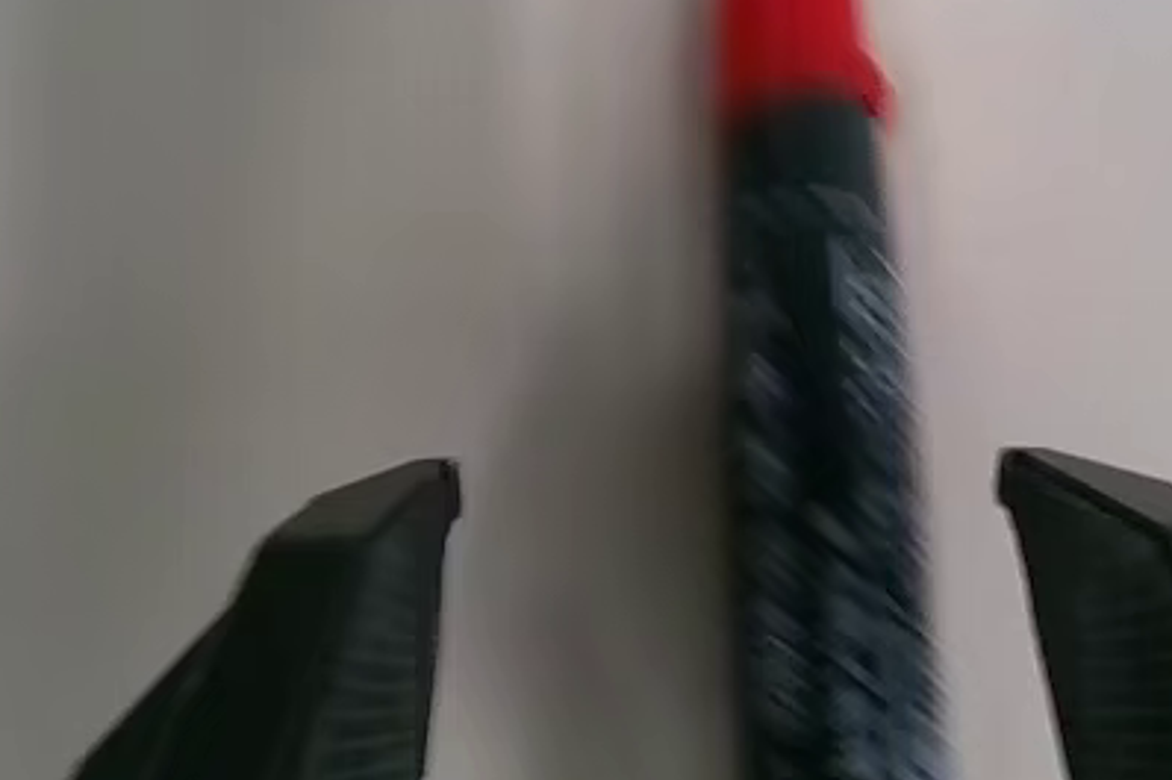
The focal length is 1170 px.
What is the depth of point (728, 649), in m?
0.118
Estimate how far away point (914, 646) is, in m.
0.111
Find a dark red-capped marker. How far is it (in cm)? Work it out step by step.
Pixel: (823, 493)
Edge pixels: (727, 507), (920, 489)
Apparent size = √((920 - 727)² + (507 - 489)²) = 194 px
Physical size ≈ 1.9 cm
Depth = focal length · physical size / apparent size = 1170 · 1.9 / 194 = 11.5 cm
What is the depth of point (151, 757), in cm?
6.3
